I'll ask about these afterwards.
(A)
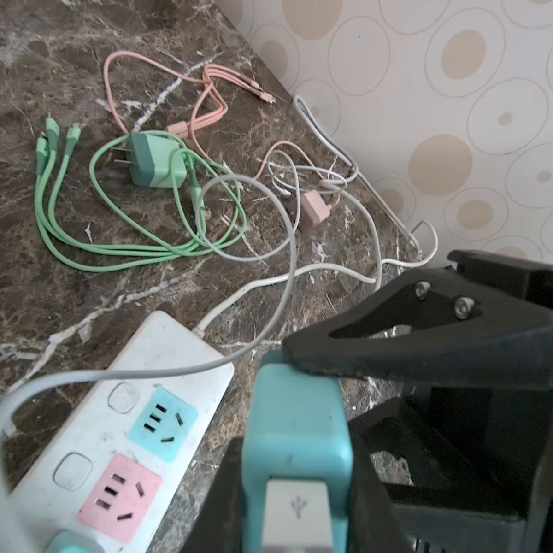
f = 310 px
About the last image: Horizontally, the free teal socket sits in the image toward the left.
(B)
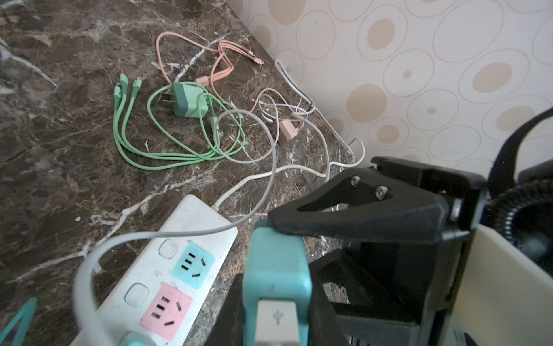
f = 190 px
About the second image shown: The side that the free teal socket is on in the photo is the left.
